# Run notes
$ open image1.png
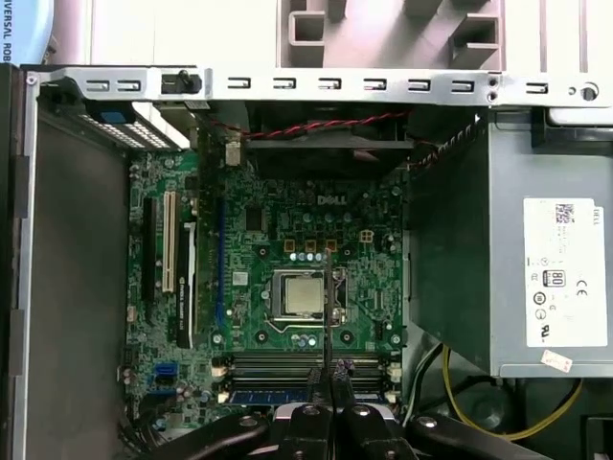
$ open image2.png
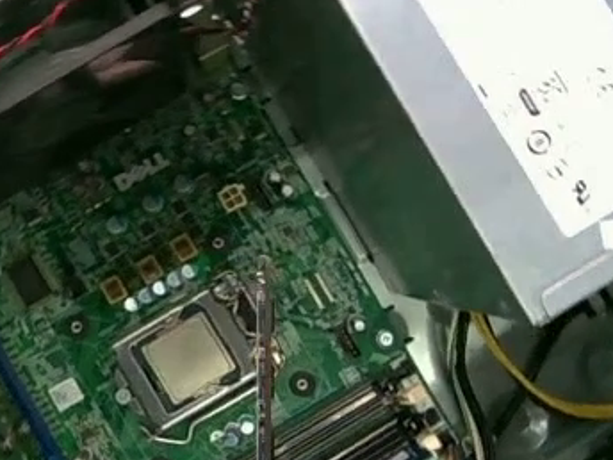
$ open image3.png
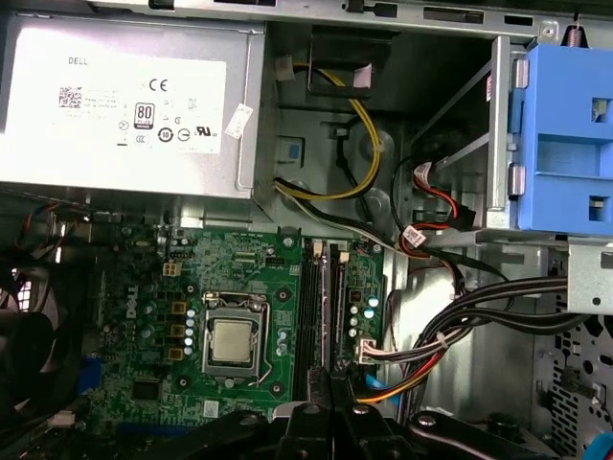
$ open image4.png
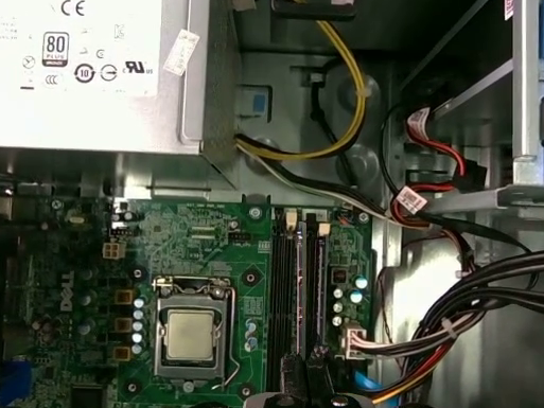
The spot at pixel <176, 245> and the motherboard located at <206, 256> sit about 0.02 m from each other.
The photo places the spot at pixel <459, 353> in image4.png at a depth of 0.30 m.
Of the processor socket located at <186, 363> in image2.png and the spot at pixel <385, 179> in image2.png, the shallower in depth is the spot at pixel <385, 179> in image2.png.
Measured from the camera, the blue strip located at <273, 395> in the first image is 0.32 m away.
